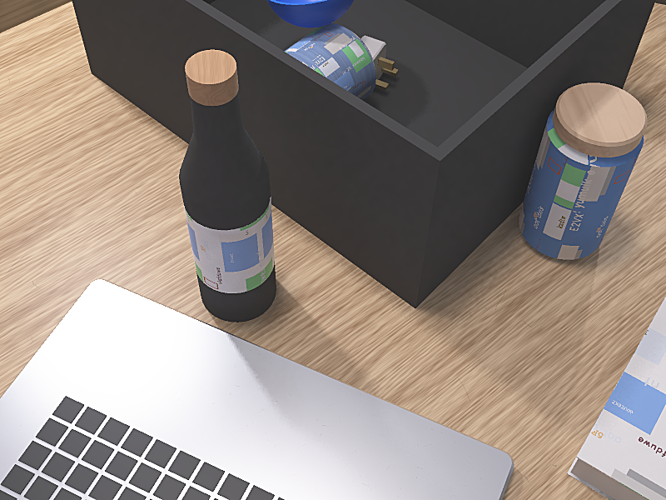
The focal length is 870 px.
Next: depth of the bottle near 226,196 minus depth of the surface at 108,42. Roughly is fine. -21 centimetres
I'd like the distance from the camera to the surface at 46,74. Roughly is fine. 84 centimetres
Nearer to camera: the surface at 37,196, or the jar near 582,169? The jar near 582,169
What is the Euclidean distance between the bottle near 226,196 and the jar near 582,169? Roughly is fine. 26 centimetres
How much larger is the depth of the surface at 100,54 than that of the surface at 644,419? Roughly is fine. 20 centimetres
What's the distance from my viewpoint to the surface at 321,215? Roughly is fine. 70 centimetres
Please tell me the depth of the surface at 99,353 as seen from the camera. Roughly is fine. 64 centimetres
